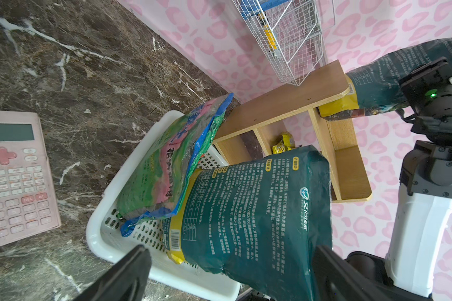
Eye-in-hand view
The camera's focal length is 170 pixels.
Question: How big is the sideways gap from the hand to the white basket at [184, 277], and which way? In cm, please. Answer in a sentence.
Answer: Relative to the jaws, the side-to-side position of the white basket at [184, 277] is 8.3 centimetres left.

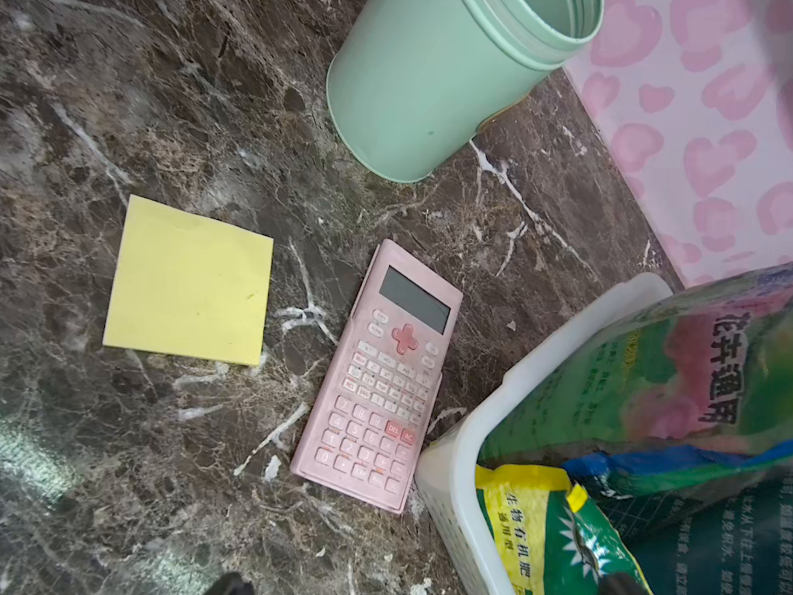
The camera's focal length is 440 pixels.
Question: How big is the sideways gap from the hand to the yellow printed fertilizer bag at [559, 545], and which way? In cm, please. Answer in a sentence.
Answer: Relative to the jaws, the side-to-side position of the yellow printed fertilizer bag at [559, 545] is 6.5 centimetres right.

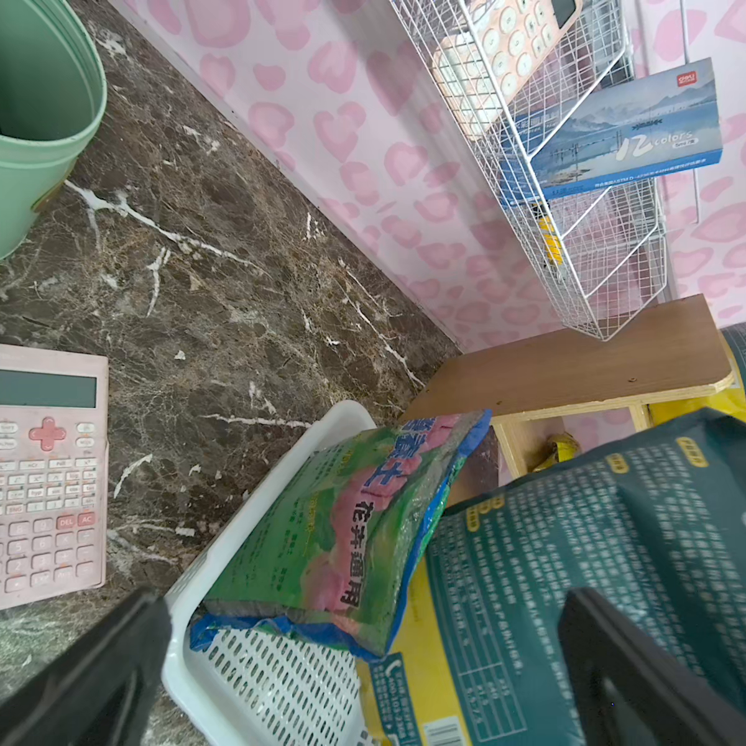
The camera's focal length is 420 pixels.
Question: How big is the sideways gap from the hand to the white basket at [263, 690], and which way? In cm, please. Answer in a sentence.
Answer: Relative to the jaws, the side-to-side position of the white basket at [263, 690] is 9.5 centimetres left.

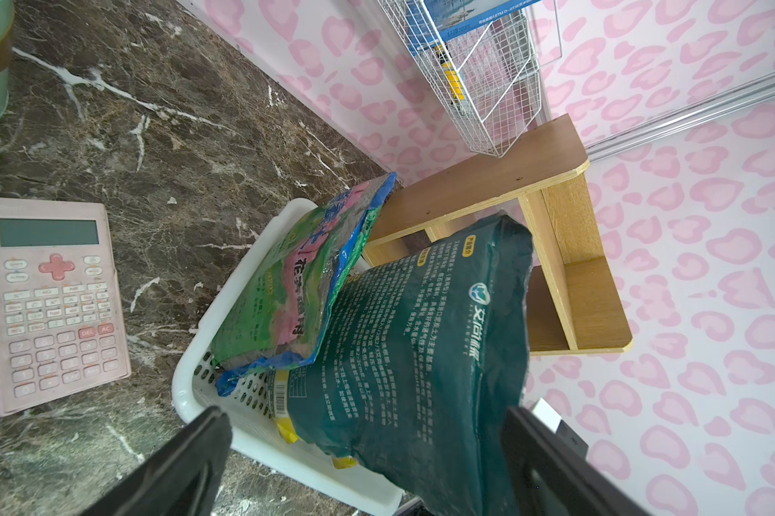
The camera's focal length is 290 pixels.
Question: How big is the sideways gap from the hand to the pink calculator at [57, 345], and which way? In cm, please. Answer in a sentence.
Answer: Relative to the jaws, the side-to-side position of the pink calculator at [57, 345] is 26.0 centimetres left.

